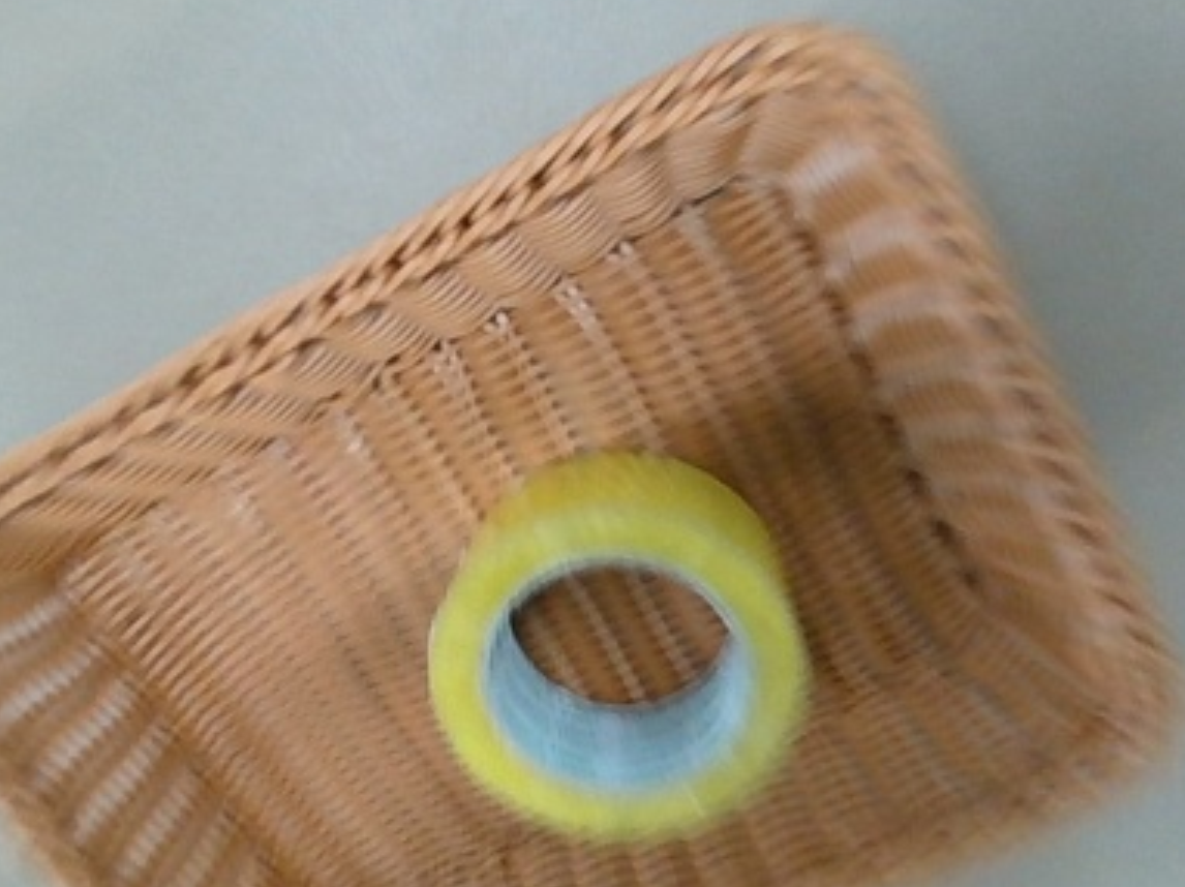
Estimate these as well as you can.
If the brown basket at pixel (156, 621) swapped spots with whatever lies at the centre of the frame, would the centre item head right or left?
left

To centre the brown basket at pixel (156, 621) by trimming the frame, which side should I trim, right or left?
right

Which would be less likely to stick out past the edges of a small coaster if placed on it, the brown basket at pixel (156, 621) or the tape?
the tape

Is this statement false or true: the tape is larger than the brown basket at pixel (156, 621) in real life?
false

